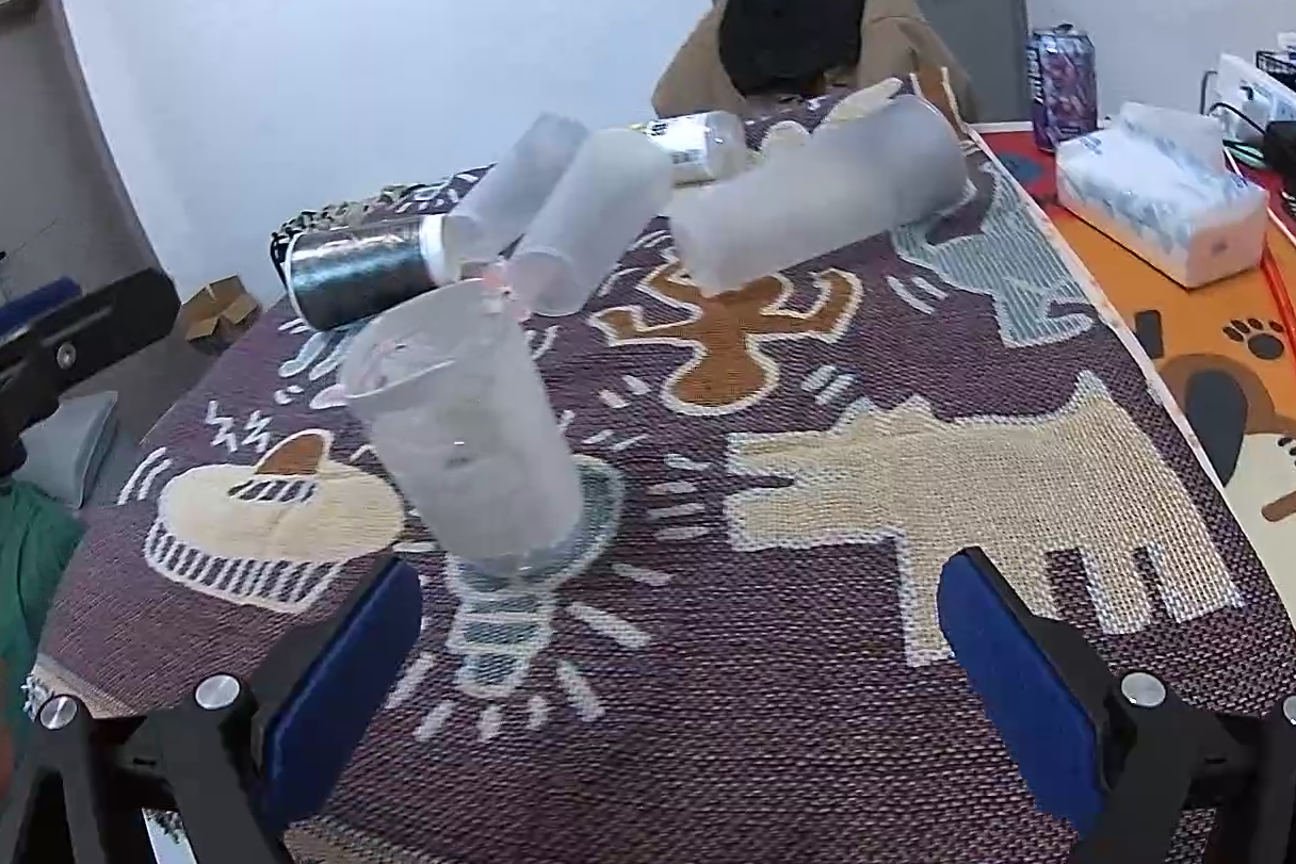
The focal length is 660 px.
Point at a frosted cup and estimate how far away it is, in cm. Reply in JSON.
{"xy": [442, 384], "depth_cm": 19.7}
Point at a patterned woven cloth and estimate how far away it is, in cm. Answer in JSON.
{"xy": [697, 764], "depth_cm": 17.4}
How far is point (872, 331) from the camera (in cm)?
33.7
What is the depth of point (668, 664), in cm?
20.7
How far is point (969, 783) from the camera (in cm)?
14.6
